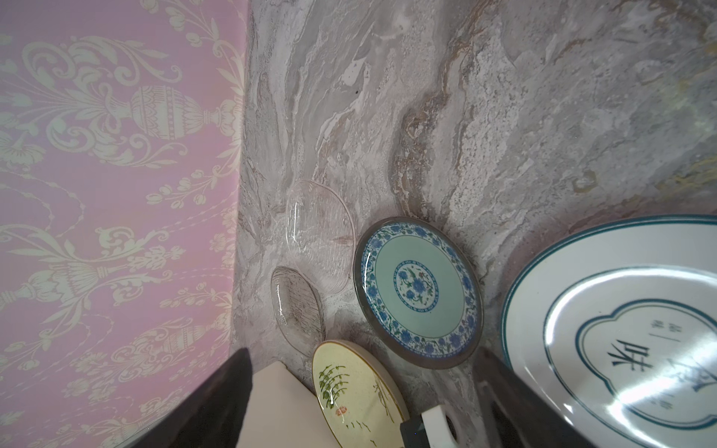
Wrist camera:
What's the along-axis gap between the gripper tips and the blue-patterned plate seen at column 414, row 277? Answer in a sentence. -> Moving straight along its axis, the tool tip reaches the level of the blue-patterned plate seen at column 414, row 277 after 15.2 centimetres.
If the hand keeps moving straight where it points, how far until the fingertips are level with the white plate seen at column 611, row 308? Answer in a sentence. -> Projected onto the approach axis, the distance from the fingertips to the white plate seen at column 611, row 308 comes to 6.4 centimetres.
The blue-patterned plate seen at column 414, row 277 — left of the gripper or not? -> nope
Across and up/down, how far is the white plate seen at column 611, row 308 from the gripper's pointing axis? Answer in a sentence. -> It's 17.2 centimetres to the right and 4.1 centimetres down in the gripper's frame.
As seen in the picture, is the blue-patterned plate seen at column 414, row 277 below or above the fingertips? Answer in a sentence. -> In the picture, the blue-patterned plate seen at column 414, row 277 is above the fingertips.
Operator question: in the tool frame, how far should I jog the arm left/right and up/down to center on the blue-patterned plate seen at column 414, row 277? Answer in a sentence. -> Move the gripper 6.0 centimetres to the right and 8.7 centimetres down.
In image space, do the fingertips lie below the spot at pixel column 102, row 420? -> Nope.
